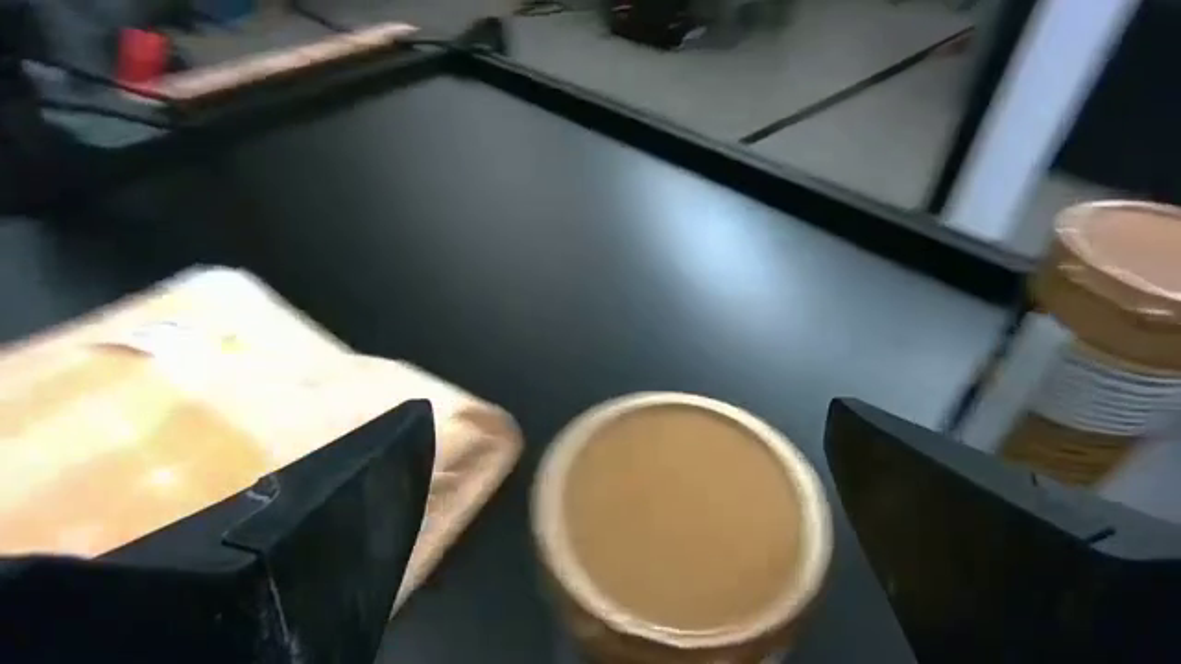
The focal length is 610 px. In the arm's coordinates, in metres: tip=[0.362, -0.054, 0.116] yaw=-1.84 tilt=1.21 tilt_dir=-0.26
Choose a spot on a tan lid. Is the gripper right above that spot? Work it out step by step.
Tan lid: at (1109, 273)
Spot straight below the gripper: below the image
Offset right in the image: about 0.145 m
Offset up in the image: about 0.075 m
Image right, in the arm's axes = (cos(yaw), sin(yaw)) = (cos(-1.84), sin(-1.84)) = (-0.266, -0.964)
Image up, in the arm's axes = (-sin(yaw), cos(yaw)) = (0.964, -0.266)
Move = offset right * image right + offset up * image up = 0.145 * (-0.266, -0.964) + 0.075 * (0.964, -0.266) = (0.034, -0.160) m
Target = tip + move = (0.362, -0.054) + (0.034, -0.160) = (0.396, -0.214) m
Distance to move = sqrt(0.034^2 + (-0.160)^2) = 0.164 m
Lined up (within 0.02 m)? 0.164 >= 0.02, so no
